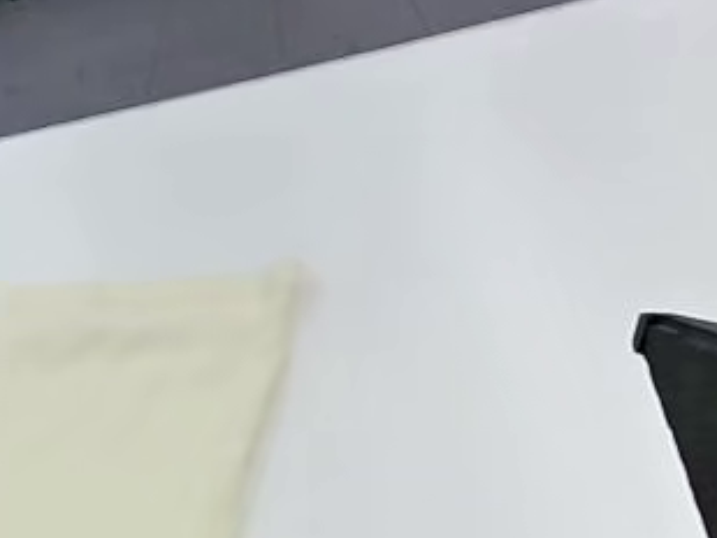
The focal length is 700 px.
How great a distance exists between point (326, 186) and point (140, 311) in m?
0.124

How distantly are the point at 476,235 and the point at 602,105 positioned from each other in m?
0.130

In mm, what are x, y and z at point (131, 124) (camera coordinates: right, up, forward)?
(-165, 105, 501)

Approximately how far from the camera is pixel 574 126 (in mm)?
395

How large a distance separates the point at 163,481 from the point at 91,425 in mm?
48

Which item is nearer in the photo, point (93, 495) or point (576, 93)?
point (93, 495)

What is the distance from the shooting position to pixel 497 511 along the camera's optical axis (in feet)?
0.747

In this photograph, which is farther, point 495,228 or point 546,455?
point 495,228

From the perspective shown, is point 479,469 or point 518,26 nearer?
point 479,469

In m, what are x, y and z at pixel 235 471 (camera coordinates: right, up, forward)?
(-0.045, -0.075, 0.255)

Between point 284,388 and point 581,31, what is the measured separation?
0.340 meters

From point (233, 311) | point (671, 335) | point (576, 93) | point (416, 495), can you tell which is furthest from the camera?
point (576, 93)

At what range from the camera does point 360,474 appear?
246 millimetres

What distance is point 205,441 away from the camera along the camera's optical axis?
0.878ft

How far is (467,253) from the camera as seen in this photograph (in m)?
0.328

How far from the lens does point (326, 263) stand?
0.341 m

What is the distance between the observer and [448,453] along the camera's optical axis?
247 millimetres

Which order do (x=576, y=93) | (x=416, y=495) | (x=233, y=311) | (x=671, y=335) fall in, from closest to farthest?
(x=671, y=335), (x=416, y=495), (x=233, y=311), (x=576, y=93)

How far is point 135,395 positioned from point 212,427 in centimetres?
4.4

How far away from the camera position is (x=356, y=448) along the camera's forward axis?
25.5 cm

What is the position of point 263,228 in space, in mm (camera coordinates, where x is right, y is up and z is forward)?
(-51, 22, 373)

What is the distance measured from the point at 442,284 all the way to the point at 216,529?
0.467 feet

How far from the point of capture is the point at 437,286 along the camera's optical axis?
0.314 metres
